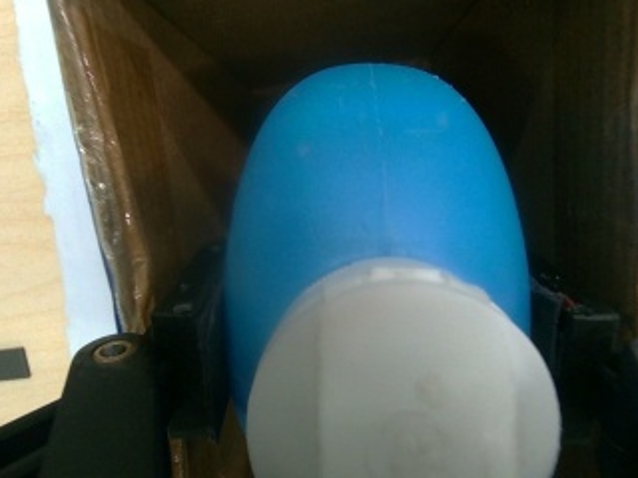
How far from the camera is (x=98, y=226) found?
0.222 ft

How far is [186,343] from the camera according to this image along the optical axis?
66mm

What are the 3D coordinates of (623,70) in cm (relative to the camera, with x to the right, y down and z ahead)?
(5.2, -2.9, 7.4)

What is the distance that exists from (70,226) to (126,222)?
216 millimetres

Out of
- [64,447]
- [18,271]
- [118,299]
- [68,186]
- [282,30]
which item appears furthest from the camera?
[18,271]

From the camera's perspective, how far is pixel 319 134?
0.208ft

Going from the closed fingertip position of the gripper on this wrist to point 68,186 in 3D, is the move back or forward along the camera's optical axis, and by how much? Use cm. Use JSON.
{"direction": "forward", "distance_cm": 13.6}

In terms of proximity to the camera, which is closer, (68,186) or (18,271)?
(68,186)

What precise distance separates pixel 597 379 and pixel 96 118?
0.090m

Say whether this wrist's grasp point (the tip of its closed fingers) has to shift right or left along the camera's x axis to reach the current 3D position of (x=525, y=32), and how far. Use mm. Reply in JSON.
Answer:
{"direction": "right", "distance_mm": 34}

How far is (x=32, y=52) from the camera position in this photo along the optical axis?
0.241 metres

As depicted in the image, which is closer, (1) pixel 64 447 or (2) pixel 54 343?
(1) pixel 64 447

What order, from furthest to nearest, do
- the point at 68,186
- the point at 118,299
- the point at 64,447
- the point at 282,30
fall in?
the point at 68,186 → the point at 282,30 → the point at 118,299 → the point at 64,447

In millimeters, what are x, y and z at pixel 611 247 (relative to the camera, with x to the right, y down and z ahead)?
(50, 2, 74)

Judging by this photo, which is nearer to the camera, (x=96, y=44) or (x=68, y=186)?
(x=96, y=44)

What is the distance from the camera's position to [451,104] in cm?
6.8

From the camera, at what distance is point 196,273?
3.16 inches

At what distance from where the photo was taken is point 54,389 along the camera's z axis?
0.286 meters

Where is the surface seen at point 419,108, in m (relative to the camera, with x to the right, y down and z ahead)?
(0.015, -0.020, 0.065)

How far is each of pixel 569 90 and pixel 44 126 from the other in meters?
0.263

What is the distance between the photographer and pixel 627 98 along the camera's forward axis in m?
0.073

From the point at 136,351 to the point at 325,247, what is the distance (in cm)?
3.3

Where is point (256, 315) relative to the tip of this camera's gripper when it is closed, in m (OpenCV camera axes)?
(-0.019, 0.004, -0.047)

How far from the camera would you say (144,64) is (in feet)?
0.273

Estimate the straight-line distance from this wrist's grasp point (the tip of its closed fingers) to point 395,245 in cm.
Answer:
5.5

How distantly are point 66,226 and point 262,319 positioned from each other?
0.235 metres

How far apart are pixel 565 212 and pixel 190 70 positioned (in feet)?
0.309
